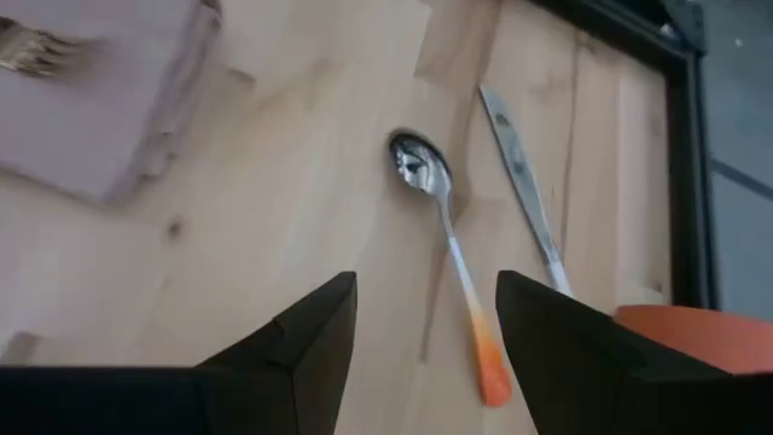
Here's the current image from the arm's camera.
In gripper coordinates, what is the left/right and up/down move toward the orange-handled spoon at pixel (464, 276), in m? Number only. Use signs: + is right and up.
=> [0.033, -0.054]
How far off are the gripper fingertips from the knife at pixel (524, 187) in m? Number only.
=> 0.179
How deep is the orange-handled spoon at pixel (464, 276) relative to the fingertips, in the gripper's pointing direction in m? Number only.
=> 0.105
